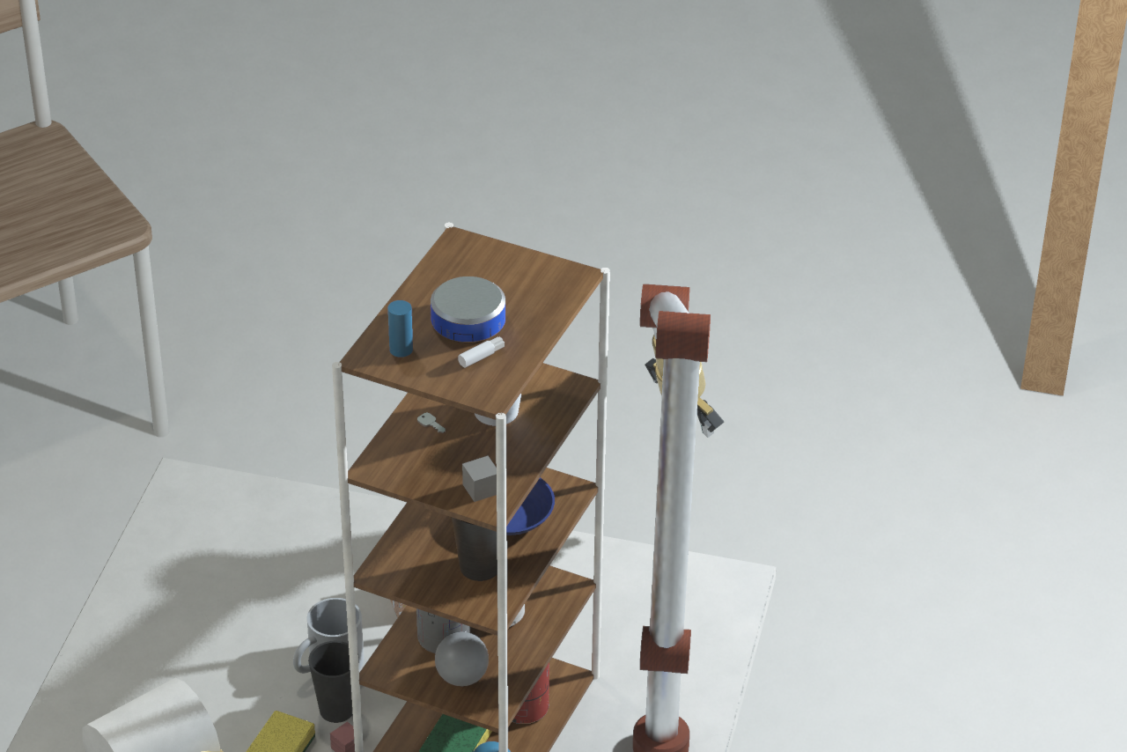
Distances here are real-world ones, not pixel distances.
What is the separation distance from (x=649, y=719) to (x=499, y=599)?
0.408 m

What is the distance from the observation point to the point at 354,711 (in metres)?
3.471

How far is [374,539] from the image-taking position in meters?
3.883

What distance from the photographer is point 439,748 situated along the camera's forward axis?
11.622 feet

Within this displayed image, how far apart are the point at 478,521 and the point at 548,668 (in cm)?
46.6

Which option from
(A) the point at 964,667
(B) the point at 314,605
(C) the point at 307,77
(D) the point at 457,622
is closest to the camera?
(D) the point at 457,622

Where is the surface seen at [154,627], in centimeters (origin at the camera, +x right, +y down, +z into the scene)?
(-55.4, 34.0, 375.0)

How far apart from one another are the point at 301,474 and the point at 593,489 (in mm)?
1590

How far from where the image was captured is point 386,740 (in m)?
3.589

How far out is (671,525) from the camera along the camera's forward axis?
11.006 ft

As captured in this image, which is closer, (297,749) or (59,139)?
(297,749)

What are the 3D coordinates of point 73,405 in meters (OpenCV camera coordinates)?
(-0.902, 0.054, 5.097)

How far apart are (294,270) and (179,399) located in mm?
425

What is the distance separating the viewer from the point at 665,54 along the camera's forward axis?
5.985 metres

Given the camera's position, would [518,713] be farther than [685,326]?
Yes

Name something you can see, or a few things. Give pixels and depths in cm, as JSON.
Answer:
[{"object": "ball", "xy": [461, 659], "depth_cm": 338.6}, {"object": "cup", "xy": [332, 680], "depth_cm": 355.5}]

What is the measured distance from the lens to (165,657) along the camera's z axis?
12.165 ft

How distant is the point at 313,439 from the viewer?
5031 mm
